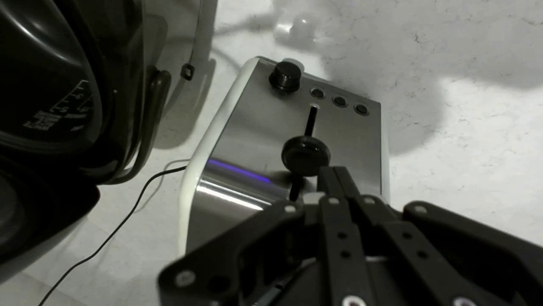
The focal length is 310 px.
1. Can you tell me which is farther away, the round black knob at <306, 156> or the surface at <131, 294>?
The surface at <131, 294>
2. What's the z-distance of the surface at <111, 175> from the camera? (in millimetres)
About 284 millimeters
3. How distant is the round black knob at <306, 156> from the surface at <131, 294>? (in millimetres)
About 831 millimeters
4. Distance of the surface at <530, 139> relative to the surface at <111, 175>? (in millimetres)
About 424 millimeters
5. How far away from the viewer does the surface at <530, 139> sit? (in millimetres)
About 329 millimeters
